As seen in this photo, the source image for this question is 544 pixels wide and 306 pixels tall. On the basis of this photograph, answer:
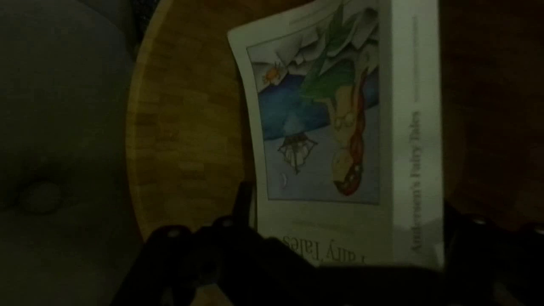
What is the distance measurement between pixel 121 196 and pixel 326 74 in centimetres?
15.3

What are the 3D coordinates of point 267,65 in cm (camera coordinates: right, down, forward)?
(-0.4, -5.3, 18.3)

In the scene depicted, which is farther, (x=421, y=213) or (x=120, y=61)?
(x=120, y=61)

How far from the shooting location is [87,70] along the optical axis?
20.6cm

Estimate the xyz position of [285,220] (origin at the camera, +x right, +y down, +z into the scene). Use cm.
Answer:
(0.6, 3.7, 17.5)

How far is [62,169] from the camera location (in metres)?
0.19

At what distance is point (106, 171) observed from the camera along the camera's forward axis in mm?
203

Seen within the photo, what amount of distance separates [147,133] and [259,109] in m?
0.07

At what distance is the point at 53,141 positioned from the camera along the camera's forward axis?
184 mm

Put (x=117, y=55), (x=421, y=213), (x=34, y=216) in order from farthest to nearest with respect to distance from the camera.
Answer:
(x=117, y=55), (x=34, y=216), (x=421, y=213)

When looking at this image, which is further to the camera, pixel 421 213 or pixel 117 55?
pixel 117 55

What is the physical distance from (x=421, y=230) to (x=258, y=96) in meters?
0.12

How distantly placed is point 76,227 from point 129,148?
56 millimetres

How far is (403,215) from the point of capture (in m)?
0.11

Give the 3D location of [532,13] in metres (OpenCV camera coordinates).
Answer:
(0.129, -0.071, 0.156)

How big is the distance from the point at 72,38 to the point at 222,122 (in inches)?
4.30

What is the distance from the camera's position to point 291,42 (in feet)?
0.57

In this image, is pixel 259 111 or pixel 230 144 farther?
pixel 230 144

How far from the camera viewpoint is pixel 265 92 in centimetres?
18.5

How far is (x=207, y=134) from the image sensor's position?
0.744 feet

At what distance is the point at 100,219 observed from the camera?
19.7cm

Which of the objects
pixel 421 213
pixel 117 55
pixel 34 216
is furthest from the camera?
pixel 117 55

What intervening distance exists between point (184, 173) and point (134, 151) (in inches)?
1.53
